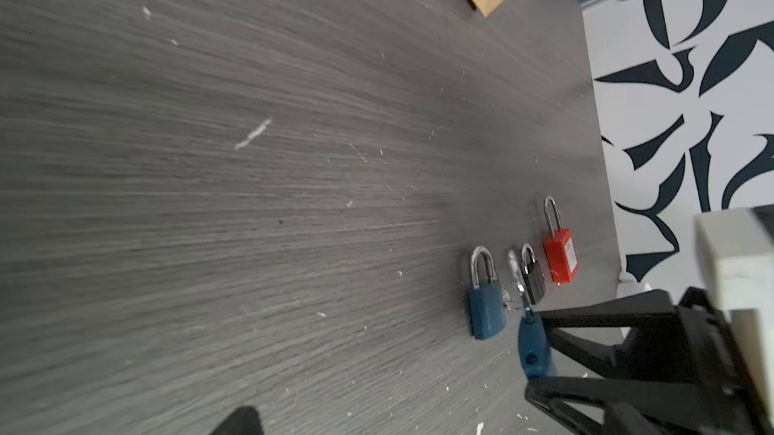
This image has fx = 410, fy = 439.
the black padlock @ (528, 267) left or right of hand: right
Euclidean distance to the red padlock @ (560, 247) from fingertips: 36.5 centimetres
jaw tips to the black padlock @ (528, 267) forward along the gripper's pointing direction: 25.8 centimetres
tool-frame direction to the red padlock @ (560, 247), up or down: down
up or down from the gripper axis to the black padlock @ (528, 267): down
